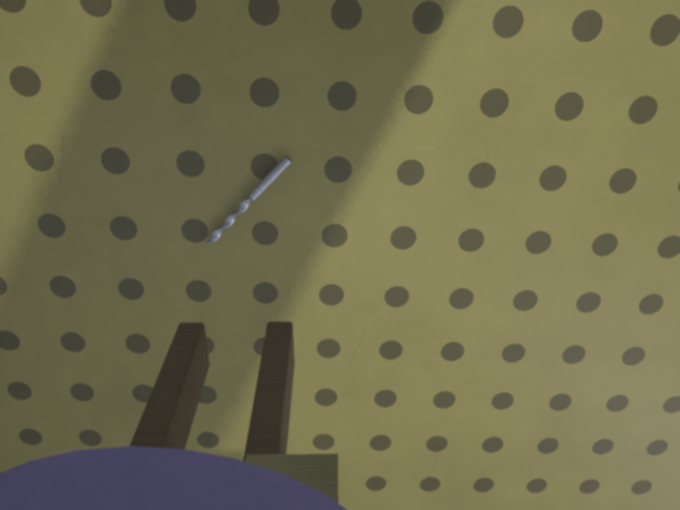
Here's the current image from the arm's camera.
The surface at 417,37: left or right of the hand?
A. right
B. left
A
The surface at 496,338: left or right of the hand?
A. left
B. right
B
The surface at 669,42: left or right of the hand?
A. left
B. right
B
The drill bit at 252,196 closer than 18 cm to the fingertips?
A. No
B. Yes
B
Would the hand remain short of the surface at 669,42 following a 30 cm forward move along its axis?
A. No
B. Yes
A
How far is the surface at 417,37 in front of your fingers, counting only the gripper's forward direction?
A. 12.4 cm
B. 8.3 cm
A
